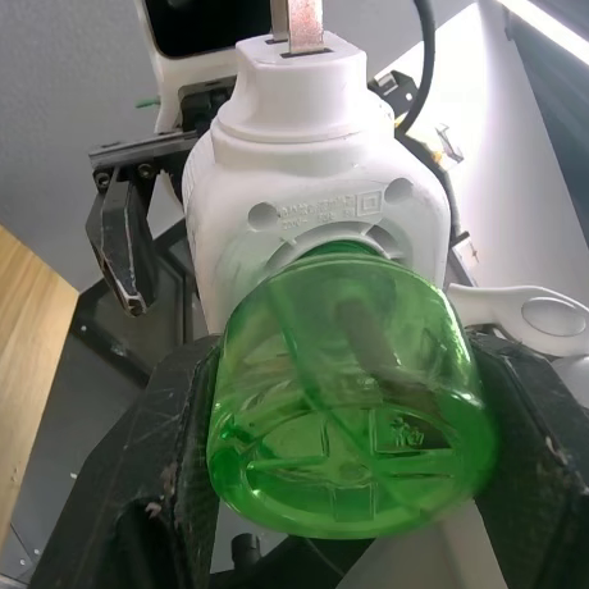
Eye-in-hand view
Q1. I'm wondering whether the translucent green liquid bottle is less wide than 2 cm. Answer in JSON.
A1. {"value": false}

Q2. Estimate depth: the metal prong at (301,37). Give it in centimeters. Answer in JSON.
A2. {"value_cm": 10.6}

